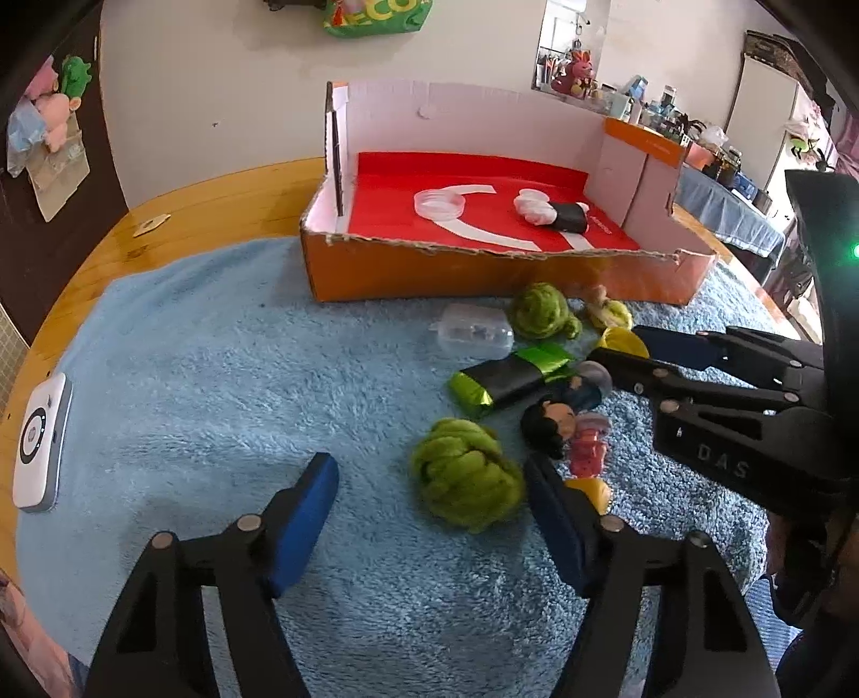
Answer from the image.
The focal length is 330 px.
Input: Is it false that the blue towel at (210,374) sits right of the photo's centre?
[a] yes
[b] no
Output: a
Input: If you stood opposite the camera facing the lens, which side is the blue towel at (210,374) on, right or left?
[a] left
[b] right
Output: b
